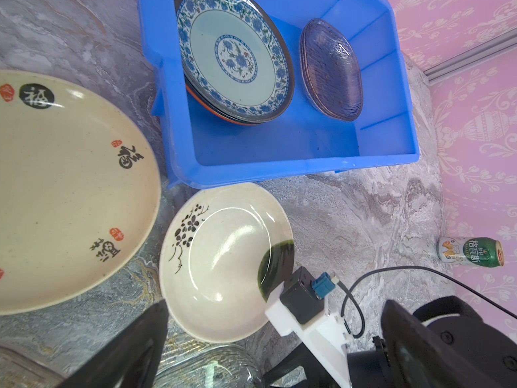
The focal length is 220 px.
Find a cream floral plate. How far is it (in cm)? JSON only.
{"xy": [59, 181], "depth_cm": 17.0}
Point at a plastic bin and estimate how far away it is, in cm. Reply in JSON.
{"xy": [218, 153], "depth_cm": 24.9}
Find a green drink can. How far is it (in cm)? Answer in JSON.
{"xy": [474, 251], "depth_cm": 51.8}
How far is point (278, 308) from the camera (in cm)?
19.1
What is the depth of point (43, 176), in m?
0.17
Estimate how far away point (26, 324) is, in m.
0.15
